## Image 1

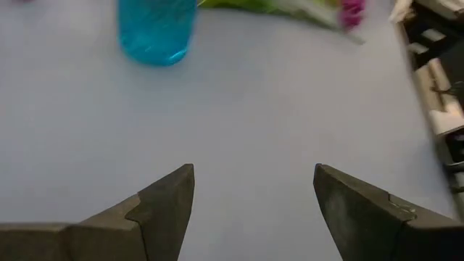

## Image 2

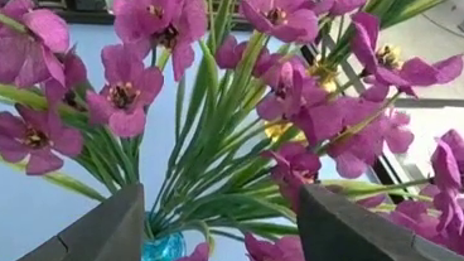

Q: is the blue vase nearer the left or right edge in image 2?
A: left
